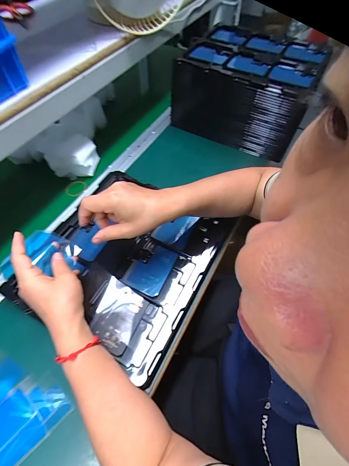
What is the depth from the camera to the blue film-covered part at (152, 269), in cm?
43.6
